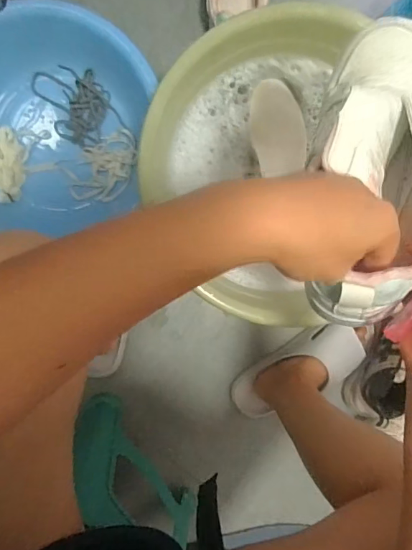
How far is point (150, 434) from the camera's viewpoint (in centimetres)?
76.3

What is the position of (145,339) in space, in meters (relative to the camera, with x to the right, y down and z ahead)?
(-0.103, 0.109, 0.729)

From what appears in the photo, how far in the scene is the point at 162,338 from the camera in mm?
739

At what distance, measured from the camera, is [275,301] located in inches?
24.21

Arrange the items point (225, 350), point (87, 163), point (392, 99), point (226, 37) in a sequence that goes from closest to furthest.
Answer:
1. point (392, 99)
2. point (226, 37)
3. point (87, 163)
4. point (225, 350)

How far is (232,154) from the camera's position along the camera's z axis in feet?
2.093

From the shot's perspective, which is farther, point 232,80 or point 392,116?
point 232,80

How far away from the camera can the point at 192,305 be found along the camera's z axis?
2.421ft

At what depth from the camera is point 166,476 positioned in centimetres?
77.1

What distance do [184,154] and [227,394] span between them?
0.417m

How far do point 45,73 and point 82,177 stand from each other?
17.1 centimetres

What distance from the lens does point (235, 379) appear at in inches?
29.97

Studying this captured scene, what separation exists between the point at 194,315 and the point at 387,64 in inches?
19.30

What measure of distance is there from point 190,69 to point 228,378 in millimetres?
494

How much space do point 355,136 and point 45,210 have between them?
54.5 centimetres

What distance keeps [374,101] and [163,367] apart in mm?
557

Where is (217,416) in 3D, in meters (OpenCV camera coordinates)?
(0.021, 0.255, 0.778)

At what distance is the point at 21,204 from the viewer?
68.3 centimetres

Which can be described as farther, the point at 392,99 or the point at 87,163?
the point at 87,163

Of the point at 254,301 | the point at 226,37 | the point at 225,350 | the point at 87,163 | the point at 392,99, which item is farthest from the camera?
the point at 225,350

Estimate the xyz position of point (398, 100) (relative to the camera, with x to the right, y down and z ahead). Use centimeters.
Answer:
(14.2, -12.8, 32.8)

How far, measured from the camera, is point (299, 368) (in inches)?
26.62

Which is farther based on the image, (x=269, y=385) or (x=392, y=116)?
(x=269, y=385)
